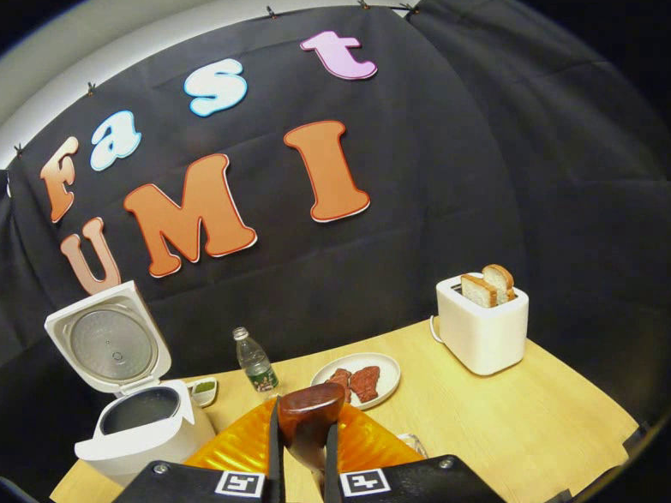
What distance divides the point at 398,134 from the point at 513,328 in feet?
1.950

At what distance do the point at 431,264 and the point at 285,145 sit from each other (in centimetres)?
52.8

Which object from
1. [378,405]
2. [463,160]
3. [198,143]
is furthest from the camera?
[463,160]

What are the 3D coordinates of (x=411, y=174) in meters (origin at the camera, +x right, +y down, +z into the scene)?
(0.208, -0.236, 0.700)

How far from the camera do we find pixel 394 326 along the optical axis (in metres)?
0.759

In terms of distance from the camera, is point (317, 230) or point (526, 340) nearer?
point (526, 340)

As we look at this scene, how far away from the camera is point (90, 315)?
340mm

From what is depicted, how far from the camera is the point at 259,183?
26.13 inches

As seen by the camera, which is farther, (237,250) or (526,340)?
(237,250)

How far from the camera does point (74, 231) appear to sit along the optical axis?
61.5 cm

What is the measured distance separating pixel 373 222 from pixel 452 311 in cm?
33.1

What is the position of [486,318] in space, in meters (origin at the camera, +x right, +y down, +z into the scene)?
(0.245, 0.113, 0.384)

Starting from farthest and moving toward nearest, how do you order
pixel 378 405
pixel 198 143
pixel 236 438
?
pixel 198 143, pixel 378 405, pixel 236 438

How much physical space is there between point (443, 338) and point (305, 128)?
67.1cm

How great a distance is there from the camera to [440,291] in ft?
1.770

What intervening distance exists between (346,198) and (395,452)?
2.182 feet

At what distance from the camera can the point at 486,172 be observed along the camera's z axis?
705 mm

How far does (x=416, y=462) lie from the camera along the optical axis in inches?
2.31

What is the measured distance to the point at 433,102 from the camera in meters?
0.666

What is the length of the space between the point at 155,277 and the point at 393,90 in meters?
0.925

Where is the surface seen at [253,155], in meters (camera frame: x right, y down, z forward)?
(-0.202, -0.284, 0.650)

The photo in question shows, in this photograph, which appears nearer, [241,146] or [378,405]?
[378,405]

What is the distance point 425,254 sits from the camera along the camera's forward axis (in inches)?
28.93
